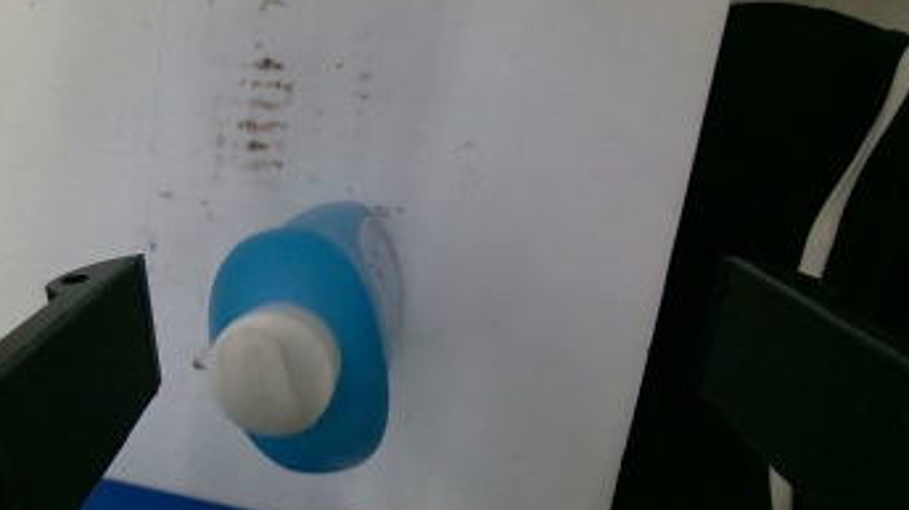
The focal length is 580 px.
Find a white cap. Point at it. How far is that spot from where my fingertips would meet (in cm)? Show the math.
Where the fingertips would meet: at (424, 302), depth ≈ 11.4 cm
White cap: at (276, 352), depth ≈ 13.6 cm
Forward = object depth - fingertip depth = 13.6 - 11.4 = 2.2 cm
Right of the fingertips ≈ -3.3 cm
Down from the fingertips ≈ 1.3 cm
Distance = sqrt(forward^2 + right^2 + down^2) = sqrt(2.2^2 + (-3.3)^2 + 1.3^2) = 4.2 cm
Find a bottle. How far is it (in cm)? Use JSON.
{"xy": [307, 289], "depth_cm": 16.2}
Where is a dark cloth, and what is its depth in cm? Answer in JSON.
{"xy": [809, 59], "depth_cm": 40.4}
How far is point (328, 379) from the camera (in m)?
0.14
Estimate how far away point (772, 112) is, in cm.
39.6
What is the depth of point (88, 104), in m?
0.34
